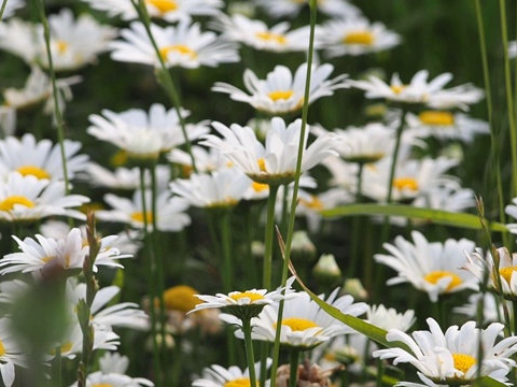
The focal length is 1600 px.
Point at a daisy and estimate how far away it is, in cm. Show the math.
Position in the image: (269, 153)
Endpoints: (201, 143), (335, 154)
Apparent size = sqrt((335 - 201)^2 + (154 - 143)^2) = 134 px
Real size ≈ 4.6 cm
Distance = focal length * real size / apparent size = 1600 * 4.6 / 134 = 54.9 cm
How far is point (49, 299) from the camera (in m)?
0.315
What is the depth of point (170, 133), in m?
0.694
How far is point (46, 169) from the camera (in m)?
0.696
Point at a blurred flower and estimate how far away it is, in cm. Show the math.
Position in the image: (283, 88)
Endpoints: (212, 90), (346, 81)
Apparent size = sqrt((346 - 212)^2 + (90 - 81)^2) = 134 px
Real size ≈ 5.4 cm
Distance = focal length * real size / apparent size = 1600 * 5.4 / 134 = 64.5 cm
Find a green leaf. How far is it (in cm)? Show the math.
Position in the image: (414, 215)
Endpoints: (323, 211), (504, 226)
Apparent size = sqrt((504 - 323)^2 + (226 - 211)^2) = 182 px
Real size ≈ 6.9 cm
Distance = focal length * real size / apparent size = 1600 * 6.9 / 182 = 60.7 cm
